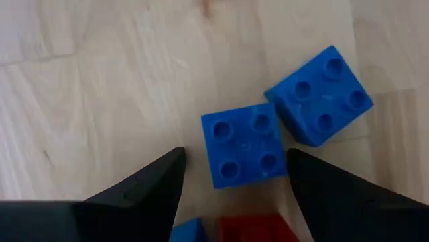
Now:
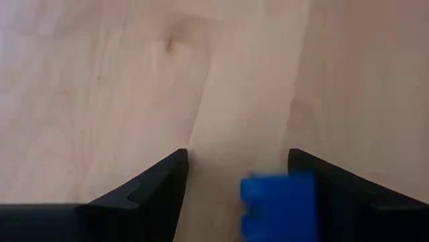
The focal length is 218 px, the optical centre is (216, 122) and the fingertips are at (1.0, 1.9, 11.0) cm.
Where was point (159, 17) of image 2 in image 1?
out of view
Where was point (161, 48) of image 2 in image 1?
[199, 14]
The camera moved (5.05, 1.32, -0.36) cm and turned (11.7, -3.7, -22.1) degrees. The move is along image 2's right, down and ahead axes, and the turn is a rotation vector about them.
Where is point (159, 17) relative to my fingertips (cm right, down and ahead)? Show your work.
Same point in image 1: out of view, so can't triangulate
Depth ~ 13.8 cm
Right of the camera = (x - centre x) * depth / focal length = (159 - 216) * 13.8 / 218 = -3.6 cm
Down from the camera = (y - centre y) * depth / focal length = (17 - 122) * 13.8 / 218 = -6.6 cm
Offset = (right, down, depth) - fingertips = (-3.6, -6.6, 13.8) - (1.0, 1.9, 11.0) = (-4.6, -8.5, 2.8) cm
Between the fingers? no
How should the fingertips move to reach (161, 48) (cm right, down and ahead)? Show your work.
Same point in image 1: (199, 14)
Lens distortion: small
Corrected for the turn = (199, 14) rotated by (-11.7, 3.7, 22.1) degrees = (244, 68)
Shift in x = 244 - 161 = 83 px
Pixels from centre = 244 - 216 = 28 px
Depth = (focal length * move right - pixels from centre * move ahead) / shift = (218 * 5.05 - 28 * (-0.36)) / 83 = (1100.9 - (-10.08)) / 83 = 1110.98 / 83 = 13.4 cm
Right of the camera = (x - centre x) * depth / focal length = (161 - 216) * 13.4 / 218 = -3.4 cm
Down from the camera = (y - centre y) * depth / focal length = (48 - 122) * 13.4 / 218 = -4.5 cm
Offset = (right, down, depth) - fingertips = (-3.4, -4.5, 13.4) - (1.0, 1.9, 11.0) = (-4.4, -6.4, 2.4) cm
Between the fingers? no
